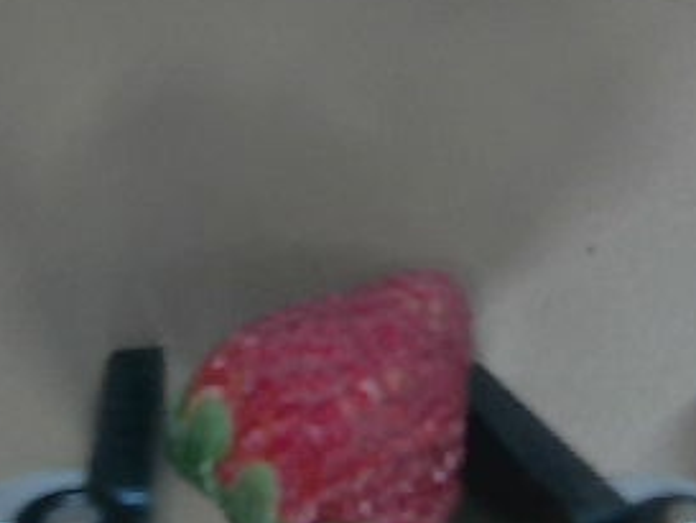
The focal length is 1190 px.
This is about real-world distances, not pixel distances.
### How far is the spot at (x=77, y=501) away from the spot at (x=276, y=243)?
4 cm

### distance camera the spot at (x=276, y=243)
14 cm

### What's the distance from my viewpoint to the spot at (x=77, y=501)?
11 cm

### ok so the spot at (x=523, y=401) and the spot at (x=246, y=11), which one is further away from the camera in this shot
the spot at (x=523, y=401)

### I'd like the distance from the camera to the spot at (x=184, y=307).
14 cm

